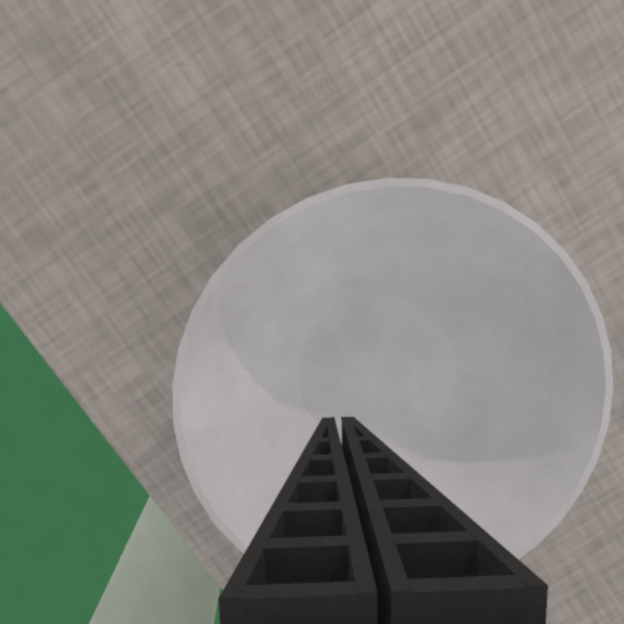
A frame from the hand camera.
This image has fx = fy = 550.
(1) Estimate the camera's range to the bowl at (398, 353).
A) 7.1 inches B) 10.1 inches
Solution: B
(2) What's the depth of point (118, 350) in this frame?
A) 10.0 inches B) 17.6 inches
Solution: A
(3) Would you say point (565, 197) sits under 20 inches away from the camera?
A) Yes B) No
Solution: A
(4) What is the distance between point (19, 216) and the bowl at (398, 353), measured point to point?
A) 12.3 inches B) 7.1 inches
Solution: B
(5) what is distance of point (215, 20) to the camera
A) 36.1 inches B) 4.6 inches C) 9.1 inches D) 18.1 inches
Solution: C
(6) Compute the depth of point (19, 216) in camera coordinates.
A) 4.6 inches B) 39.6 inches C) 9.5 inches D) 19.4 inches
Solution: C
